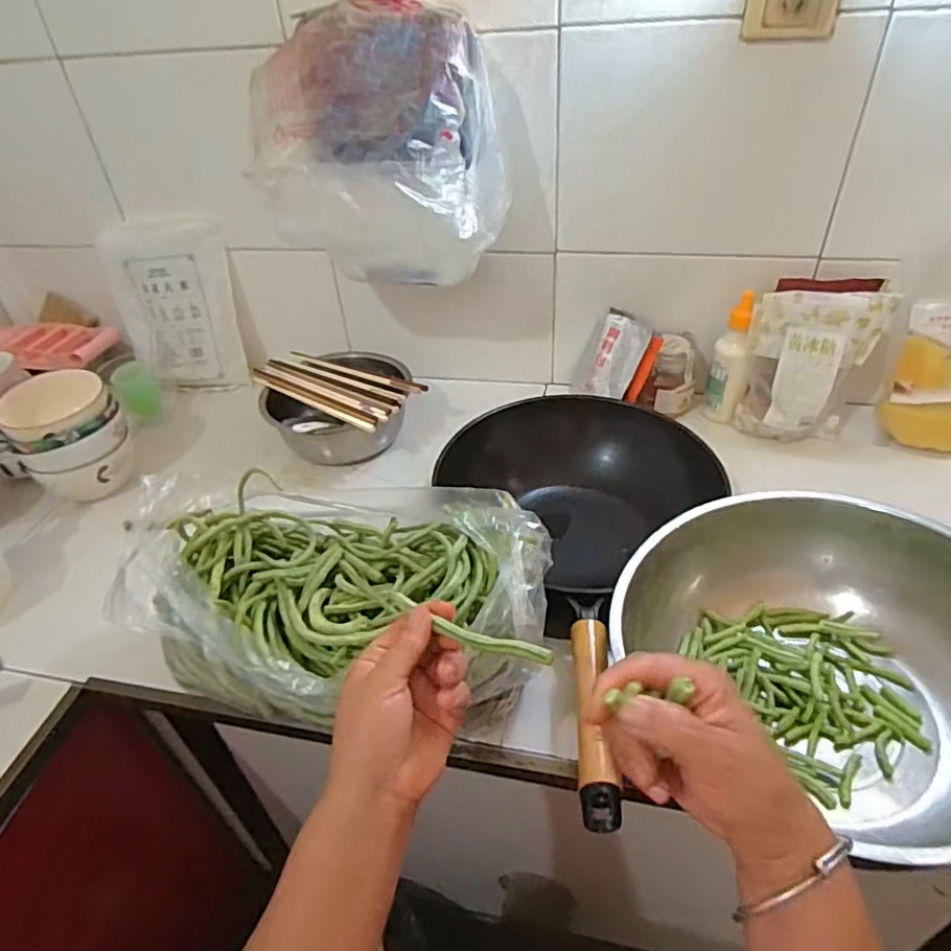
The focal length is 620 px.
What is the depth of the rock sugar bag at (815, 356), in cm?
77.8
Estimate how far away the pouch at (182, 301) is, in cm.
99.5
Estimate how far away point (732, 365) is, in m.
0.805
